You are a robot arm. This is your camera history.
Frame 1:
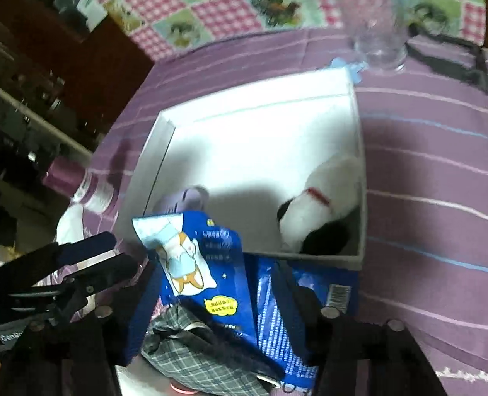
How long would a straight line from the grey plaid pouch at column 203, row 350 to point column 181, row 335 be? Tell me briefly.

The distance is about 17 millimetres.

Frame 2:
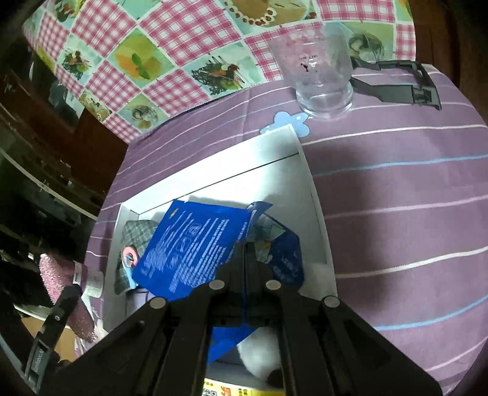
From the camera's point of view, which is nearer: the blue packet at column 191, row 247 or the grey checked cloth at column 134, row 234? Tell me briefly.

The blue packet is nearer the lens.

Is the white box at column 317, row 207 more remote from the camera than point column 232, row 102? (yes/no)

no

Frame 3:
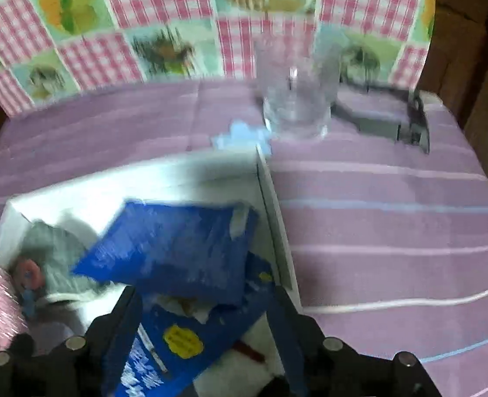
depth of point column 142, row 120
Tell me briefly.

About 320 millimetres.

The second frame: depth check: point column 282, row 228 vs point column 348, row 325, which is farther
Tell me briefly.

Point column 282, row 228 is more distant.

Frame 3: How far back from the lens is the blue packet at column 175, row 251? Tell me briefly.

It's roughly 175 millimetres from the lens.

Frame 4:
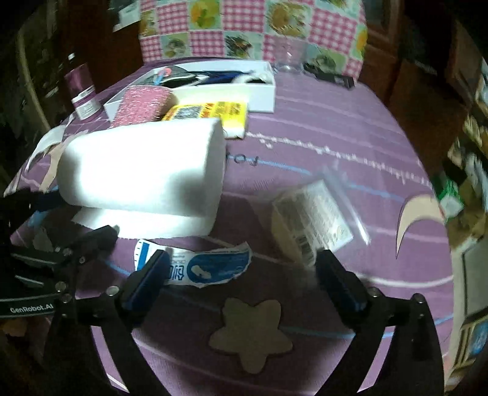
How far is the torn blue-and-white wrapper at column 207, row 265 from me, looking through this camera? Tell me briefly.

Maybe 112 millimetres.

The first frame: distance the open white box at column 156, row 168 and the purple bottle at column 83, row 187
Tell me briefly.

Close to 124 millimetres.

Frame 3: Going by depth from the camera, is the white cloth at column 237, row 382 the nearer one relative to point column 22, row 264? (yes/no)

yes

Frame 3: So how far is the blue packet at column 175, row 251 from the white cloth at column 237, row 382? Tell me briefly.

About 96 millimetres apart.

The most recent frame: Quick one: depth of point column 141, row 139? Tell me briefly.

Around 101 millimetres.

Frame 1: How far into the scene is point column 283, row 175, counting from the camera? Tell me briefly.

Around 230 millimetres.

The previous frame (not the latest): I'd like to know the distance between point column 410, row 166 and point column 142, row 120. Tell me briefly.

319 millimetres

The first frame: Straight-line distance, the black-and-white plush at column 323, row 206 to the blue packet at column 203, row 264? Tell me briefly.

Close to 89 millimetres.

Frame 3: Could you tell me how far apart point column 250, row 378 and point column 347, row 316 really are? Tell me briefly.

Best guess: 88 millimetres.

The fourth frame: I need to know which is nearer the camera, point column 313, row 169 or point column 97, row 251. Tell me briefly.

Pretty sure it's point column 97, row 251.

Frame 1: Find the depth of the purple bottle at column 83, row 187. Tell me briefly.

That's 303 millimetres.

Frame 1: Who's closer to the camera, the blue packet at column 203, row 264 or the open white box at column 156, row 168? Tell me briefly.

The blue packet is closer to the camera.

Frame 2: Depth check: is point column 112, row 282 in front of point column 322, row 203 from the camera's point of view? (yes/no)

no

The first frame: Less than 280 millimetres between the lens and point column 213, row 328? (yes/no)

yes

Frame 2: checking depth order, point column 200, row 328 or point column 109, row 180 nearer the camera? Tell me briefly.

The closer one is point column 200, row 328.

